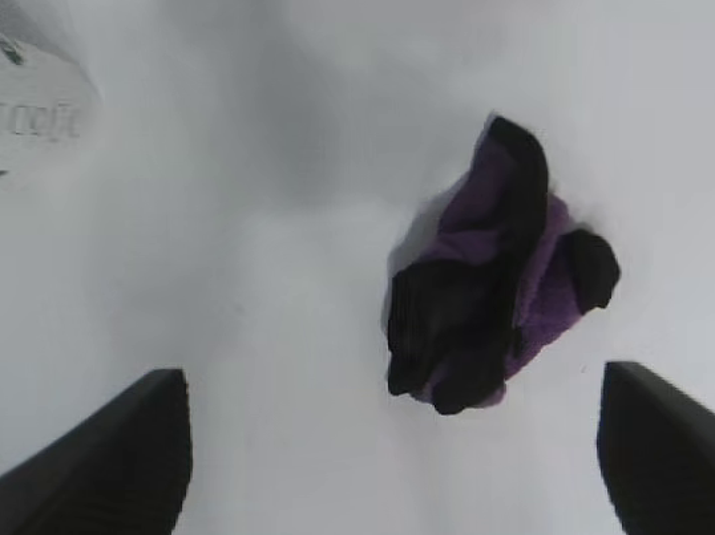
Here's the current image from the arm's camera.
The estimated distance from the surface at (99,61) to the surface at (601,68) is 23 centimetres.
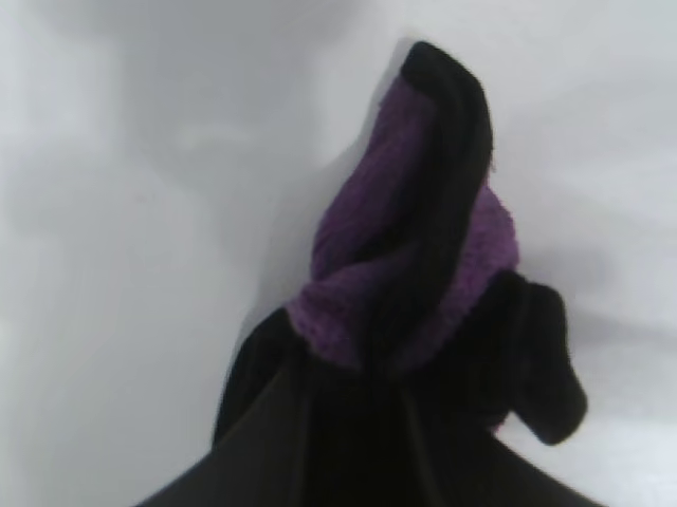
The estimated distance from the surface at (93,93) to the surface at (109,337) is 6 centimetres.
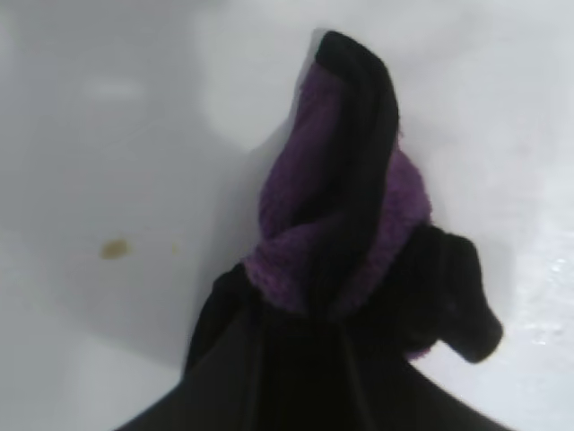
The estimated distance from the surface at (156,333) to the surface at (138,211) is 4 centimetres.
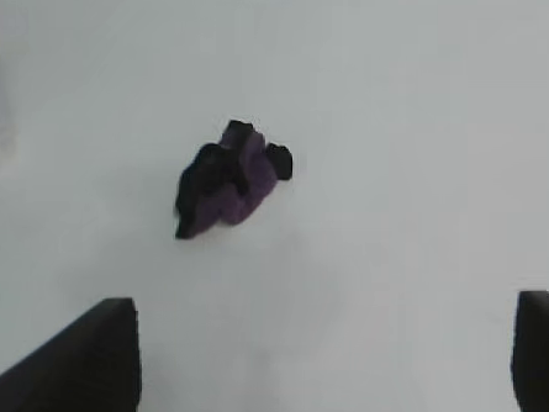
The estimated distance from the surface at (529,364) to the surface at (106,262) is 40 centimetres.
